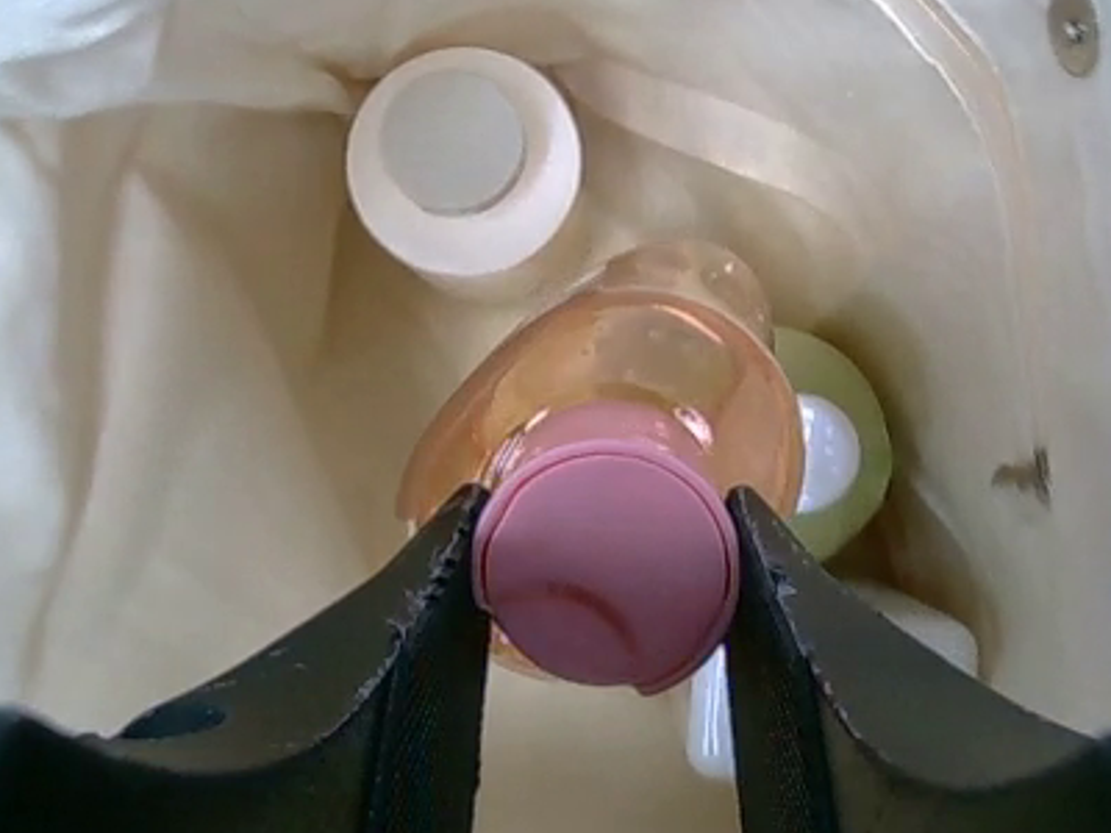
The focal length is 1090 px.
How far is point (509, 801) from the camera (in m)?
0.331
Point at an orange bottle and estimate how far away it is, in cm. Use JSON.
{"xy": [637, 373], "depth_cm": 16.3}
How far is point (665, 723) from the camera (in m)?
0.345
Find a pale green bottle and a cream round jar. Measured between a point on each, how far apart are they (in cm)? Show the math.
Pale green bottle: at (837, 456), depth ≈ 28.2 cm
Cream round jar: at (468, 165), depth ≈ 30.5 cm
Gap across the image ≈ 12.7 cm
Depth gap = 30.5 − 28.2 = 2.3 cm
Straight-line distance = √(gap across the image² + depth gap²) = √(12.7² + 2.3²) = 12.9 cm
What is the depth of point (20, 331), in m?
0.226
